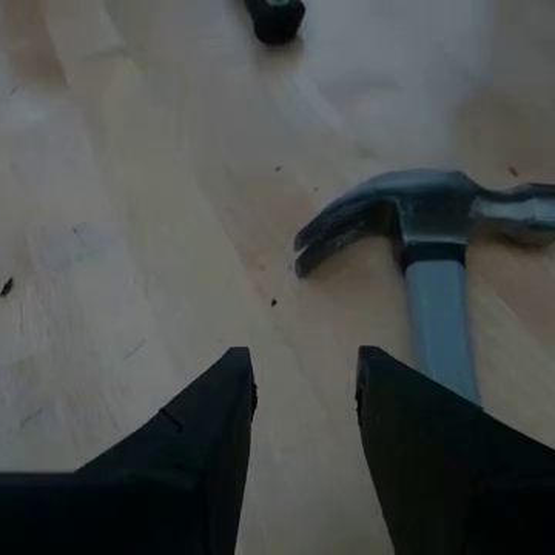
The horizontal and vertical correction to target the hammer at (423,207) is 5.7 cm to the right and 1.3 cm up.
The approach-axis offset between the TCP and the hammer at (423,207) is 10.2 cm.
